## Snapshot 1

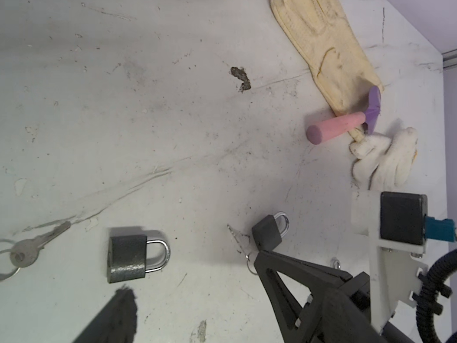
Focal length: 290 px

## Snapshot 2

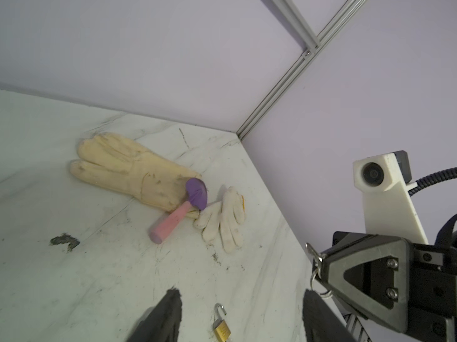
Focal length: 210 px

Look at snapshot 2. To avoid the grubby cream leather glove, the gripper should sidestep right.
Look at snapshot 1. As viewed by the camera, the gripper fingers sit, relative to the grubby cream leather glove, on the left.
